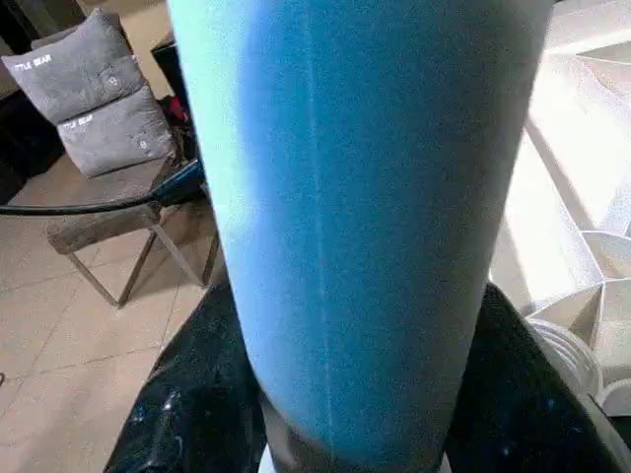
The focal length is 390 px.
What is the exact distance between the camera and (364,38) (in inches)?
1.52

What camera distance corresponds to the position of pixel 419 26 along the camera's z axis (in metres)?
0.038

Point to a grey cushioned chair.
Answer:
(94, 137)

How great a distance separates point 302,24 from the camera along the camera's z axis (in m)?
0.038

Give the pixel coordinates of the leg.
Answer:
[365, 196]
